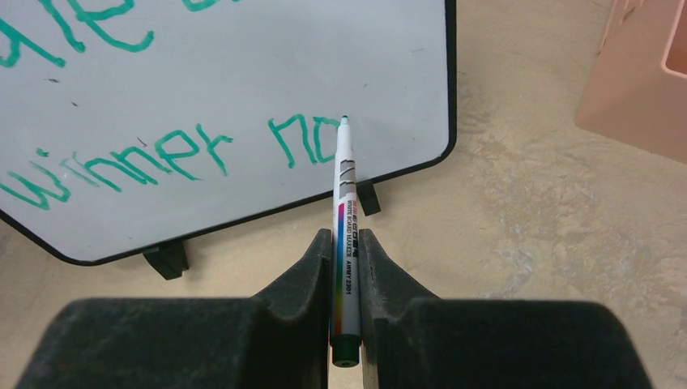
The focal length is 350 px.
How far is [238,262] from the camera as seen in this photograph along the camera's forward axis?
0.281 meters

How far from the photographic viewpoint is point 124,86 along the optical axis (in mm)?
176

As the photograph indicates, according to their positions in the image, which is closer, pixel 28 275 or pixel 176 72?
pixel 176 72

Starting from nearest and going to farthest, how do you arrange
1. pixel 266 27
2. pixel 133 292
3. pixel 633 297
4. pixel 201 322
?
pixel 201 322 → pixel 266 27 → pixel 633 297 → pixel 133 292

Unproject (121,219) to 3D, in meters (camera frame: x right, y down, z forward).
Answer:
(-0.153, 0.012, 0.234)

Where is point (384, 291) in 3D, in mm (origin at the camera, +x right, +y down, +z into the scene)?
(8, 21, 82)

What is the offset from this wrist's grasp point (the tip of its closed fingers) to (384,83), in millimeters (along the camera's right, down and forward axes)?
(21, -82, 52)

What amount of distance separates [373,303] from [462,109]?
0.252 metres

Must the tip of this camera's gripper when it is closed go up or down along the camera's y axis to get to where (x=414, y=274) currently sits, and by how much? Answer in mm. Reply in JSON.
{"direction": "down", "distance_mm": 41}

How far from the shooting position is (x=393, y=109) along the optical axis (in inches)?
8.44

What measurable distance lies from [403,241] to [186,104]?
17.7cm

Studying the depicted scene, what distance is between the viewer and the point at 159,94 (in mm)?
182

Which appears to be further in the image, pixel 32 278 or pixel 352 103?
pixel 32 278

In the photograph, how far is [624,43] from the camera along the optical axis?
0.819ft

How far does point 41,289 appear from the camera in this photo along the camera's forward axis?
0.943 feet

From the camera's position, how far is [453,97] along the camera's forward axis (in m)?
0.215

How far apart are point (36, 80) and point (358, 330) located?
0.192 meters

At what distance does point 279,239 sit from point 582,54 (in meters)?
0.294

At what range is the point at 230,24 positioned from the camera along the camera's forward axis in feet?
0.546

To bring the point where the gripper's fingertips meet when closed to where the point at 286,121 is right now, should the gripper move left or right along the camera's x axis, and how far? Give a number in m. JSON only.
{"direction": "left", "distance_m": 0.036}

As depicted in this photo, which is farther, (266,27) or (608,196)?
(608,196)

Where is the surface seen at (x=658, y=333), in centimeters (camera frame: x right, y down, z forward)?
(22.4, 9.6, 25.3)

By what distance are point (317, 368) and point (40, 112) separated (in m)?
0.201

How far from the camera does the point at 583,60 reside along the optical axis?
0.289m

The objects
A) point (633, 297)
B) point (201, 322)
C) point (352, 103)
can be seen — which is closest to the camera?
point (201, 322)

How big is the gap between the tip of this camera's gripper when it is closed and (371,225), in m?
0.131

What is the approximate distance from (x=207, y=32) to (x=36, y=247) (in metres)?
0.263
